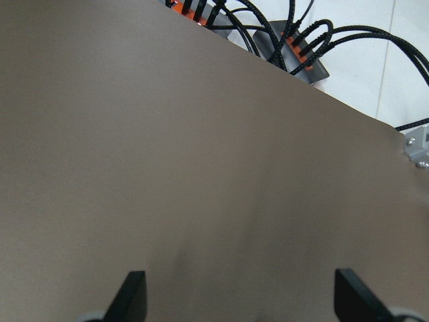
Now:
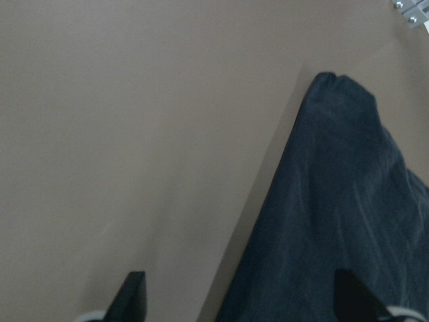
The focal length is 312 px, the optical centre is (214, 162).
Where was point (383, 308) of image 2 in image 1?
on the gripper
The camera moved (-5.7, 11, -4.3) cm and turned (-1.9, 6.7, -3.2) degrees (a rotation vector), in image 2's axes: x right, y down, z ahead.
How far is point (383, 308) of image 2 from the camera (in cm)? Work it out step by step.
Same point in image 1: it moves with the camera, so can't triangulate
Depth by eye ~ 10.8 cm
